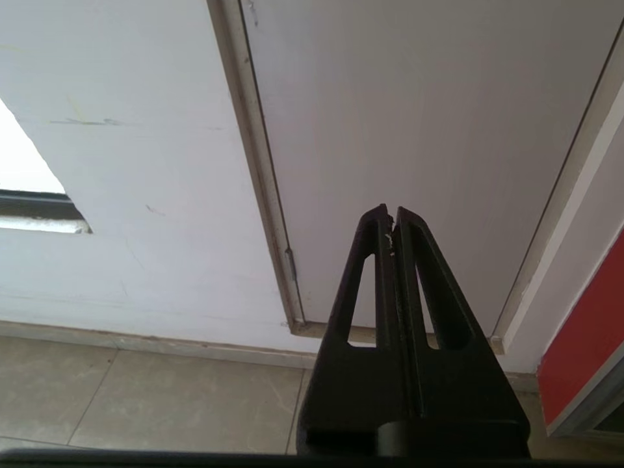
camera range to the surface at (437, 123): 64 centimetres
camera range to the surface at (14, 392): 130 centimetres
camera range to the surface at (136, 49): 62 centimetres
